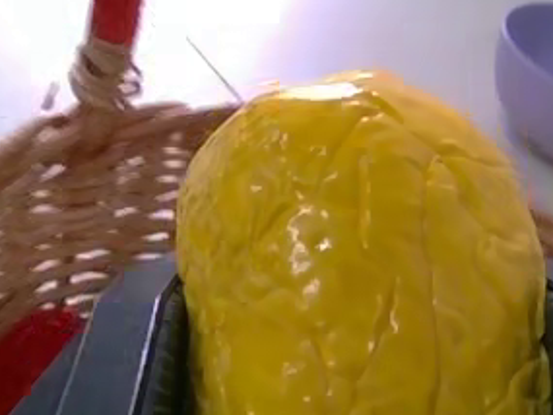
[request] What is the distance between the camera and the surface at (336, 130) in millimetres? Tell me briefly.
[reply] 77 mm from the camera.
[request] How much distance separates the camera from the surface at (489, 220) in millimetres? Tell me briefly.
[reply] The surface at (489, 220) sits about 76 mm away.
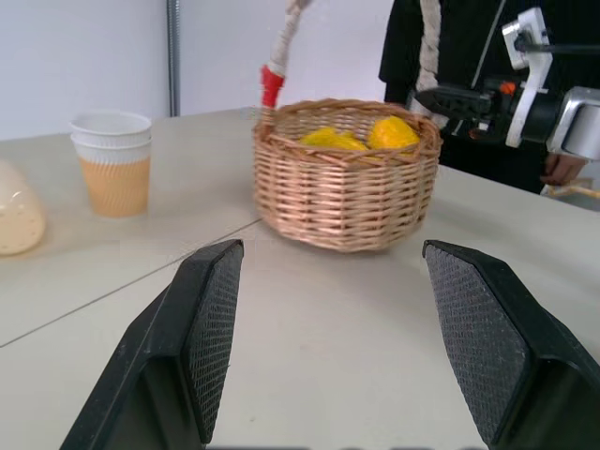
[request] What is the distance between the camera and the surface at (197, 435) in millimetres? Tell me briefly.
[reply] 66 mm from the camera.
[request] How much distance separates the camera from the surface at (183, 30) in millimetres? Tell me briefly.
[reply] The surface at (183, 30) sits about 881 mm away.
